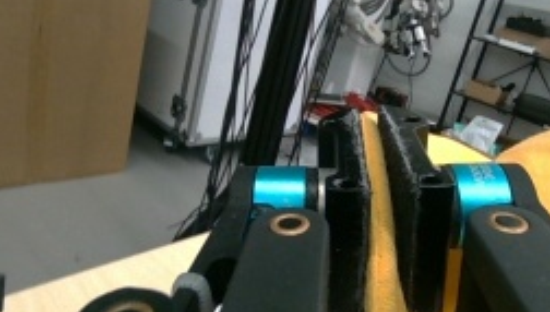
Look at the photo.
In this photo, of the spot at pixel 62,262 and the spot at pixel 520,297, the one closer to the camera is the spot at pixel 520,297.
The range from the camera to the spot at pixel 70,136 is 5.8 ft.
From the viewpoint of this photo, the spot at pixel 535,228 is 0.2 ft away.
